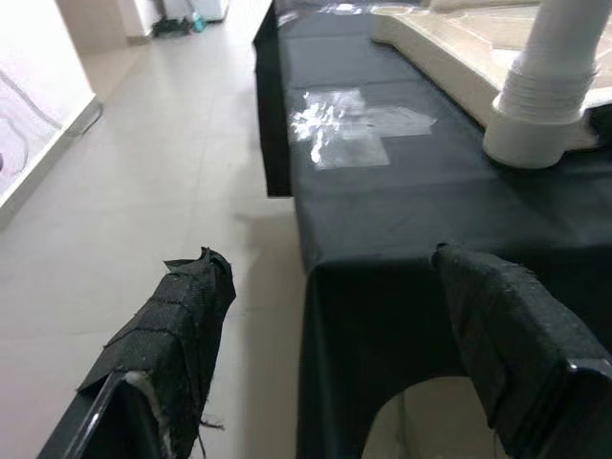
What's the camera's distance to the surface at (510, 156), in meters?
0.263 m.
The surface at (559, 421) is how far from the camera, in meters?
0.062 m.
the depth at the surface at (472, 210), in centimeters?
22.8 cm.
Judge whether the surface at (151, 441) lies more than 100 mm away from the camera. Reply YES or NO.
NO.
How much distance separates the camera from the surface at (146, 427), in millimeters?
63 mm.
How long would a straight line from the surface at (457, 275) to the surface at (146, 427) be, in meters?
0.073 m.
